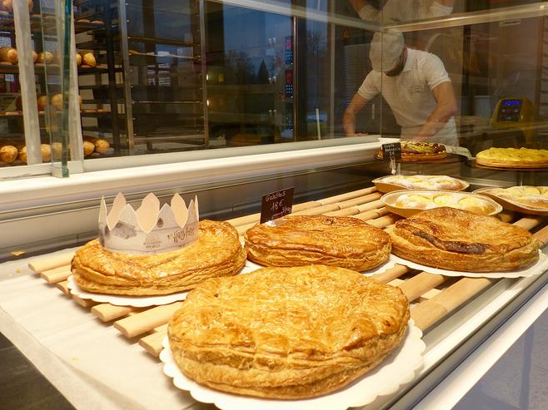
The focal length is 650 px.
<question>What's the end-to-end length of the round pastry tart near (286, 330) in millimetres? Tell me briefly.</question>
<answer>Probably 302 millimeters.</answer>
<question>The white paper doily near (487, 274) is how far from the camera in millimetres? Tell me briefly.</question>
<answer>Maybe 1123 millimeters.</answer>
<question>Out of the paper crown near (148, 225) and the round pastry tart near (286, 330), which is closer in? Tell me briefly.</question>
<answer>The round pastry tart is closest.</answer>
